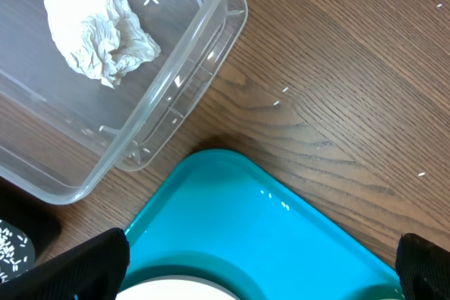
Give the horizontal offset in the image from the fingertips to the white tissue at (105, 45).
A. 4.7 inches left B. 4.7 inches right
A.
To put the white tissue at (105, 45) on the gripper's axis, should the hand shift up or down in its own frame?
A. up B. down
A.
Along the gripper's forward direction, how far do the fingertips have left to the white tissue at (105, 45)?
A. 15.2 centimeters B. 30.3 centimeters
A.
